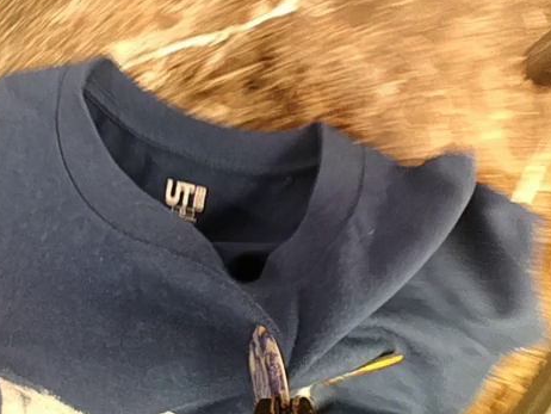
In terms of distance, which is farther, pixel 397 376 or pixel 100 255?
pixel 397 376

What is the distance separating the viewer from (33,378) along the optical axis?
6.13 inches

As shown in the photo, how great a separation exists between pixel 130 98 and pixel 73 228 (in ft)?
0.261

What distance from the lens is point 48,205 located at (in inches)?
6.67

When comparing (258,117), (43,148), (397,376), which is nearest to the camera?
(43,148)

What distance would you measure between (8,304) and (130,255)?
0.226ft

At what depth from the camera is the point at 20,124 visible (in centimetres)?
17.5

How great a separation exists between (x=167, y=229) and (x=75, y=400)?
90 millimetres

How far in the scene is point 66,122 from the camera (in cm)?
17.7

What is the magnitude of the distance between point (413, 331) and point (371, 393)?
0.040 m

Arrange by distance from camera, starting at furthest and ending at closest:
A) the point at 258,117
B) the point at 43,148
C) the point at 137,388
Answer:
the point at 258,117, the point at 43,148, the point at 137,388

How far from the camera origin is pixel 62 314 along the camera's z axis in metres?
0.160

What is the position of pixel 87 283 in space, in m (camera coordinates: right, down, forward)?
(-0.081, 0.033, 0.163)

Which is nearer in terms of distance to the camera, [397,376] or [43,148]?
[43,148]

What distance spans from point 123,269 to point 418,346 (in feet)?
0.487

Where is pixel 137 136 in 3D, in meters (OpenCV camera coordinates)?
(-0.074, -0.038, 0.209)

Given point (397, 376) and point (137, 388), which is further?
point (397, 376)

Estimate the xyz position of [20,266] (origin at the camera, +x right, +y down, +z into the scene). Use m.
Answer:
(-0.118, 0.028, 0.164)

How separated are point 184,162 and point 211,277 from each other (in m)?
0.081

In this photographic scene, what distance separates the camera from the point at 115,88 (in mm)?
203

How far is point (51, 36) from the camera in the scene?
0.679 ft

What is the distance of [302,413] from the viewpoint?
8.4 centimetres

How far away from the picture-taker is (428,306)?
19.8 cm
